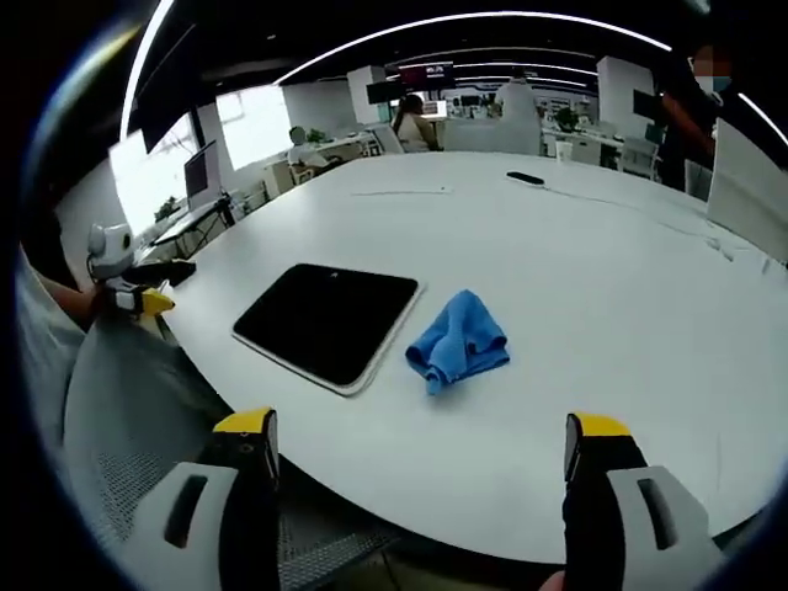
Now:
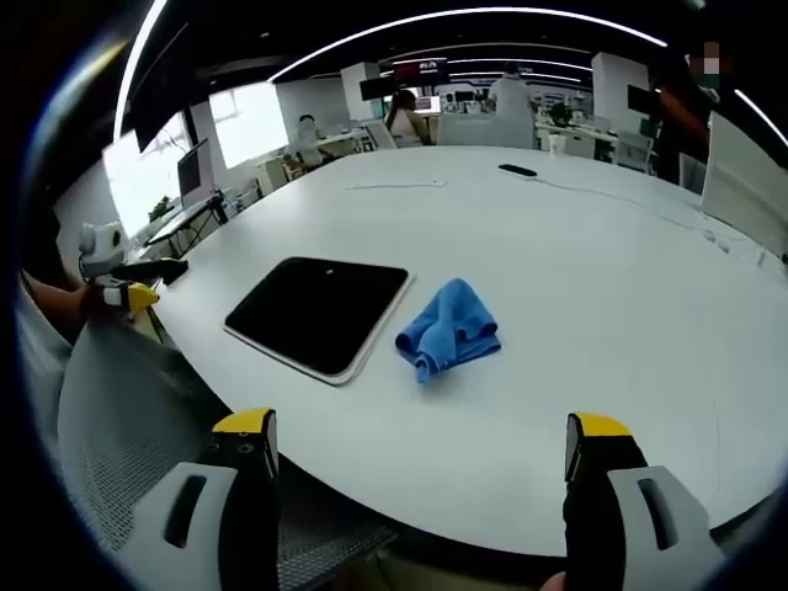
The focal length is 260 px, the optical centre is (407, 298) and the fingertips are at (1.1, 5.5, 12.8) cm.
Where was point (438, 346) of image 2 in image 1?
[449, 359]
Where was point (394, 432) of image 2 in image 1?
[404, 443]
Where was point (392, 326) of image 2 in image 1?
[402, 338]
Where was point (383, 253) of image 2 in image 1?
[392, 261]
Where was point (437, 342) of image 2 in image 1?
[448, 355]
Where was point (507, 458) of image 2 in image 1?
[512, 467]
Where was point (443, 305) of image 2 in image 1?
[453, 317]
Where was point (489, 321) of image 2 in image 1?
[498, 335]
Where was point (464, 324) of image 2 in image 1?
[474, 337]
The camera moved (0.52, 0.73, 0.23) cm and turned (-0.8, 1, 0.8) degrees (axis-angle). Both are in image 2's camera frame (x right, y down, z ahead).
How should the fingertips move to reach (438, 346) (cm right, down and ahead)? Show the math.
Same point in image 1: (449, 359)
Lens distortion: small
With the camera's turn undone = (449, 359) rotated by (0.8, -1, -0.8) degrees = (445, 354)
Parallax in y = 354 - 346 = 8 px, too small to triangulate
Depth by eye ~ 18.9 cm
Right of the camera = (x - centre x) * depth / focal length = (438 - 407) * 18.9 / 260 = 2.3 cm
Down from the camera = (y - centre y) * depth / focal length = (346 - 298) * 18.9 / 260 = 3.5 cm
From the fingertips = (right, down, depth) - fingertips = (2.3, 3.5, 18.9) - (1.1, 5.5, 12.8) = (1.2, -2.0, 6.1) cm
If I closed now, would that point be between the fingertips? no
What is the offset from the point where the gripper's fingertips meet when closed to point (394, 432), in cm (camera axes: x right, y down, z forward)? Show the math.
Same point in image 1: (404, 443)
Lens distortion: too large to triangulate
Depth by eye ~ 16.8 cm
Right of the camera ~ -0.9 cm
Down from the camera ~ 9.7 cm
From the fingertips = (right, down, depth) - fingertips = (-0.9, 9.7, 16.8) - (1.1, 5.5, 12.8) = (-2.0, 4.2, 4.0) cm
If I closed now, would that point be between the fingertips? no
